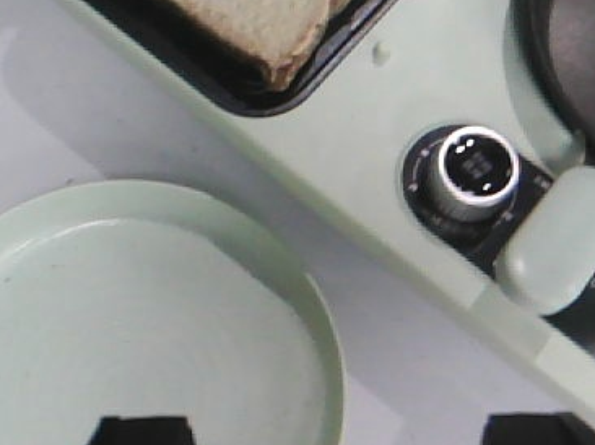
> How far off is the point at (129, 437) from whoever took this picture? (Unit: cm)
Roughly 10.6cm from the viewpoint.
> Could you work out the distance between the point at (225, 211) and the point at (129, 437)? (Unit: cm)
approx 24.9cm
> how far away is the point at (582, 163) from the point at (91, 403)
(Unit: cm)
approx 22.8cm
